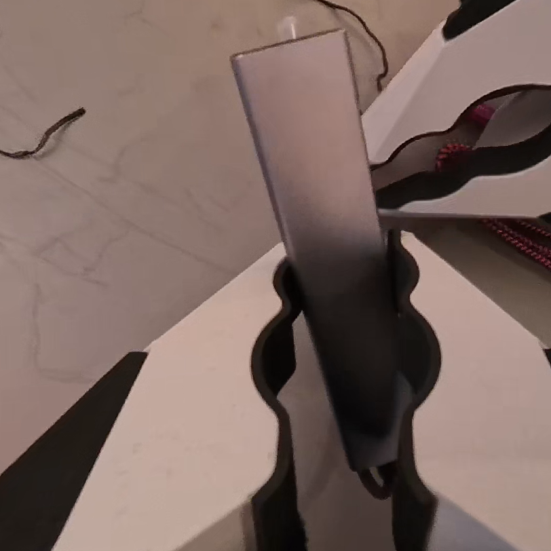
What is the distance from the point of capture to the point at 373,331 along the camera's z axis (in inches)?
4.78

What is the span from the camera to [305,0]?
0.233 metres

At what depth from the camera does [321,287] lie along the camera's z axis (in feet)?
0.386

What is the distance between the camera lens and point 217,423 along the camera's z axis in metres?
0.081

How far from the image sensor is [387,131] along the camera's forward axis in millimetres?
167

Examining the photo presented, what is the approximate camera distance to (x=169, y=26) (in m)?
0.221

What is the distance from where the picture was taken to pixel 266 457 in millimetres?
75
